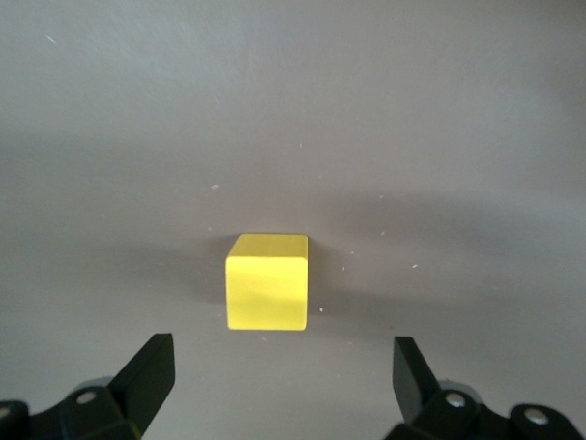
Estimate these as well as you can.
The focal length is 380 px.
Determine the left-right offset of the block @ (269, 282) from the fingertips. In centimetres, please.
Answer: left by 1.5
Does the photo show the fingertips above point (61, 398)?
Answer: Yes
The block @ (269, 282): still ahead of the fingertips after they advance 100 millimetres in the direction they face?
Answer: No
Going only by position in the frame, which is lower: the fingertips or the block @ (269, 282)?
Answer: The fingertips
